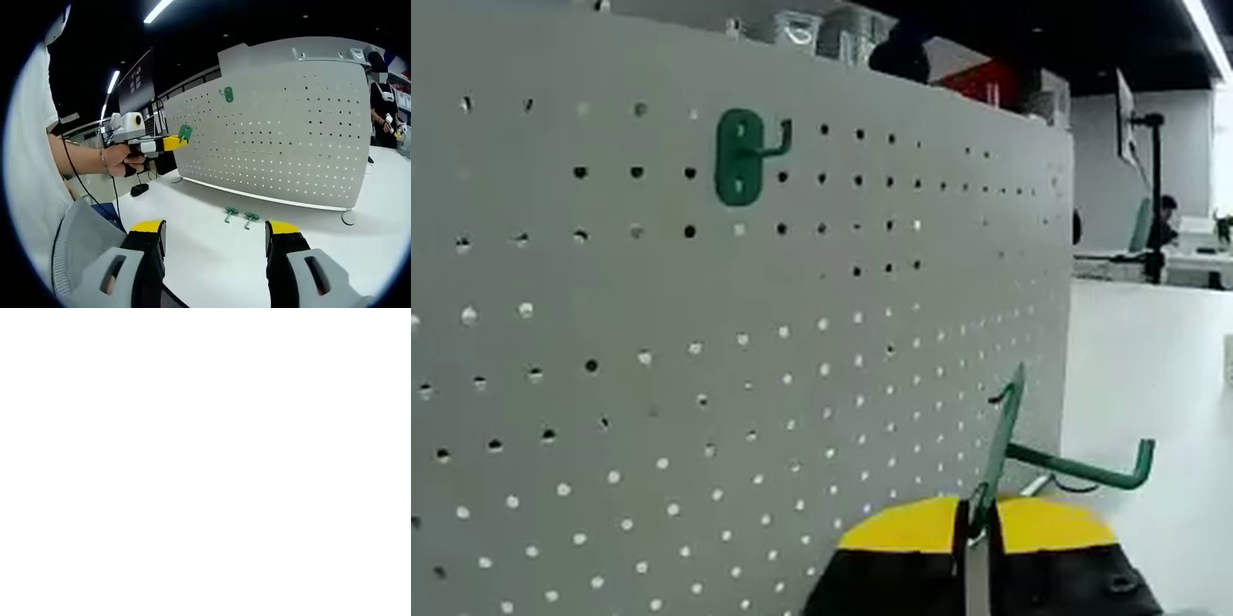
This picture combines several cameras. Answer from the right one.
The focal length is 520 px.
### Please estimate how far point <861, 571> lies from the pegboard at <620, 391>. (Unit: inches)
about 6.4 inches

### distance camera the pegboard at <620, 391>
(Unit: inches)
about 8.4 inches

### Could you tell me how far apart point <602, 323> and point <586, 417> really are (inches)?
about 1.6 inches

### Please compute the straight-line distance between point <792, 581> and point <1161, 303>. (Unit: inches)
about 59.1 inches

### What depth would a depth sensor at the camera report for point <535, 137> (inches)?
about 6.8 inches

